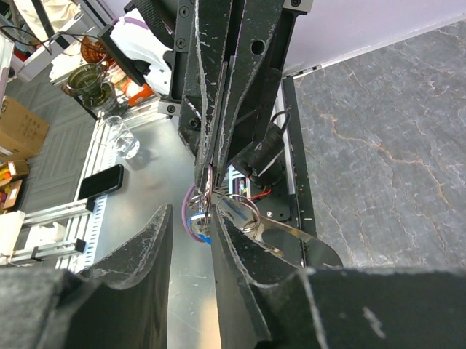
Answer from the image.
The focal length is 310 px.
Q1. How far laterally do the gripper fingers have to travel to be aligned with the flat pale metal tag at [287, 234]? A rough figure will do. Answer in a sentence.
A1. The lateral offset of the flat pale metal tag at [287, 234] from the gripper fingertips is 159 millimetres right.

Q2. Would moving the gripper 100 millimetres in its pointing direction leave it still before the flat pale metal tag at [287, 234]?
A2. yes

